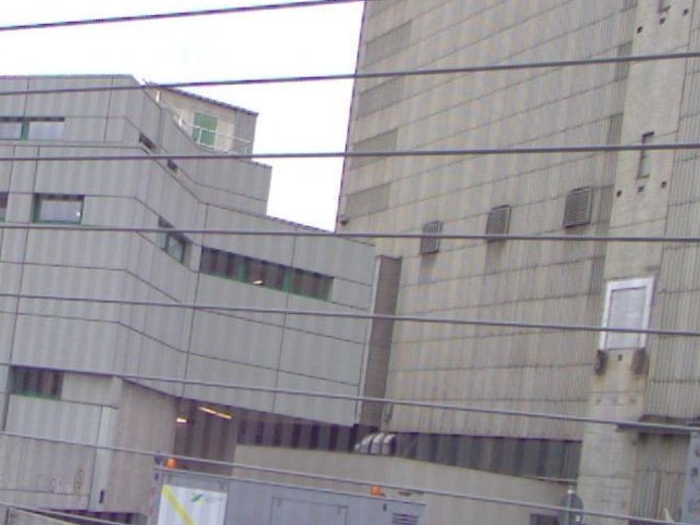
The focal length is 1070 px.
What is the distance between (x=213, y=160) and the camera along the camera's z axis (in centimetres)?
297

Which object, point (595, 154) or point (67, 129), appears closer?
point (595, 154)

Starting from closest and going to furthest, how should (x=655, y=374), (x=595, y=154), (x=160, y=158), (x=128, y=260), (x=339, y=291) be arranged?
(x=595, y=154) → (x=160, y=158) → (x=128, y=260) → (x=339, y=291) → (x=655, y=374)

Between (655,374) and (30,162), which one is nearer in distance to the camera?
(30,162)

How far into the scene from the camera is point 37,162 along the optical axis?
124 inches

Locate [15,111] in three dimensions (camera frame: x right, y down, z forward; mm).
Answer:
(-994, -445, 3174)

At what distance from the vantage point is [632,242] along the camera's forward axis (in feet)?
8.60

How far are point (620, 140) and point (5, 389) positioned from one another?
77.7 ft

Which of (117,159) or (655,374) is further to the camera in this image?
(655,374)

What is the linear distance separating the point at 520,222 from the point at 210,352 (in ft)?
88.1

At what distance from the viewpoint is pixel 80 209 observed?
25361 millimetres

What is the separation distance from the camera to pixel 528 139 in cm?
274

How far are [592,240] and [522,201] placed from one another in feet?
0.58

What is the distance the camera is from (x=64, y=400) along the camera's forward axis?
79.8ft

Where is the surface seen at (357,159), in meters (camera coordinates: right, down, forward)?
(0.00, -0.25, 2.86)

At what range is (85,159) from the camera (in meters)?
3.09

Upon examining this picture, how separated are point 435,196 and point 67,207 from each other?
24.7 metres

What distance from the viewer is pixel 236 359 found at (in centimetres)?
2956

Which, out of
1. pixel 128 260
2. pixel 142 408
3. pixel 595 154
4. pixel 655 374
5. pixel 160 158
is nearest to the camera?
pixel 595 154

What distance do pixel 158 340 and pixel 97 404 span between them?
3.10 metres

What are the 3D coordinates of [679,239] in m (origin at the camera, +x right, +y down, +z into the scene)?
(0.69, -0.03, 2.59)

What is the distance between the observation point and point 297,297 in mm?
30912

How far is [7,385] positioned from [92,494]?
3355 mm
